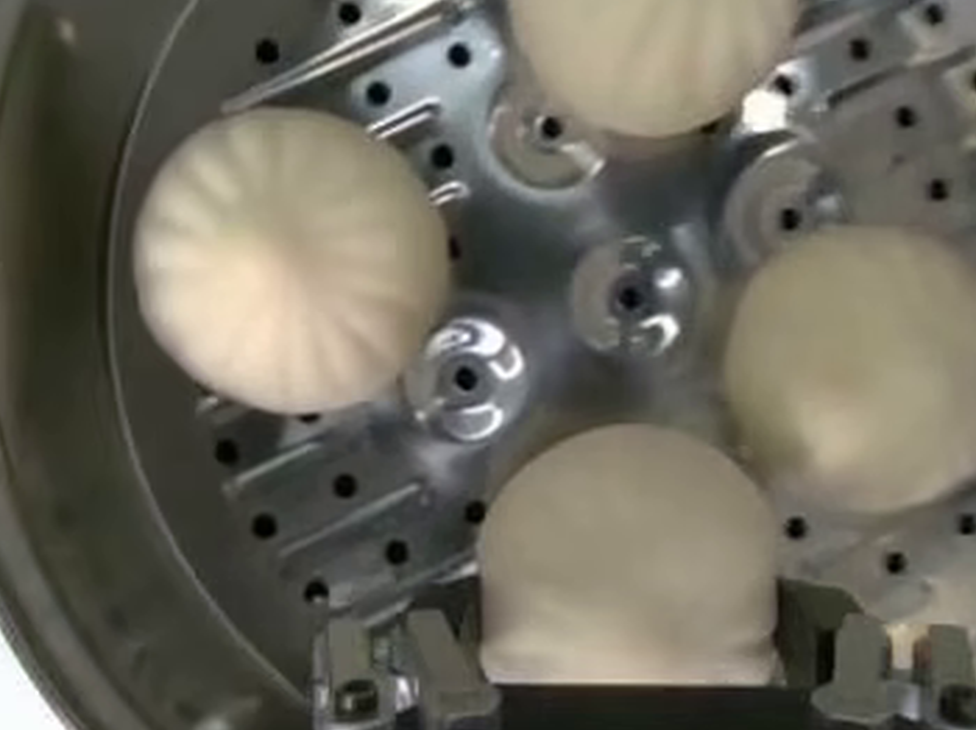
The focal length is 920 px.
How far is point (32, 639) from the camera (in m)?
0.18
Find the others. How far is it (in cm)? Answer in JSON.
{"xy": [294, 257], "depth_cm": 20.8}
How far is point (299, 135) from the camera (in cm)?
21.4
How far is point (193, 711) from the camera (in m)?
0.21
